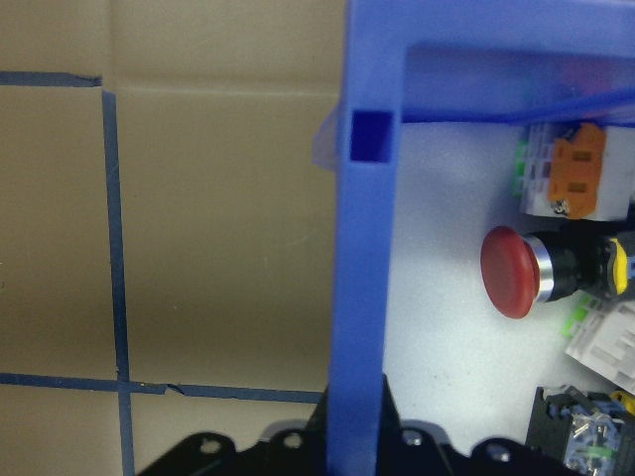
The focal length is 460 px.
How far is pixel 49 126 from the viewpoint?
1.114 ft

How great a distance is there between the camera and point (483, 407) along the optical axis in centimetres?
29.2

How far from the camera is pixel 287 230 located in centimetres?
34.3

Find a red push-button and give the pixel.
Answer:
[511, 274]

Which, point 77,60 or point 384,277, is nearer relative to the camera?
point 384,277

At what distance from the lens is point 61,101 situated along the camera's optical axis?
0.336 meters

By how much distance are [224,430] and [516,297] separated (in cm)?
25.8

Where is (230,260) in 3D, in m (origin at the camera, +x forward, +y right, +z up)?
(0.349, -0.069, -0.018)

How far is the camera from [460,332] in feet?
0.925

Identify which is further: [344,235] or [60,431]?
[60,431]

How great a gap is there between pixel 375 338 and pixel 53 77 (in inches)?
13.37

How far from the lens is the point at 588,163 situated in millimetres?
231

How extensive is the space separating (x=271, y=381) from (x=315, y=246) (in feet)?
0.377

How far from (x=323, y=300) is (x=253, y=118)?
14.5 cm

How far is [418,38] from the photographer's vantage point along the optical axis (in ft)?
0.313

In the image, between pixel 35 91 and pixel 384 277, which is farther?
pixel 35 91

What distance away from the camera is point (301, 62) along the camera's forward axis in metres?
0.322

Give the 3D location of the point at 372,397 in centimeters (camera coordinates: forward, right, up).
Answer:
(10.6, 1.2, -3.7)
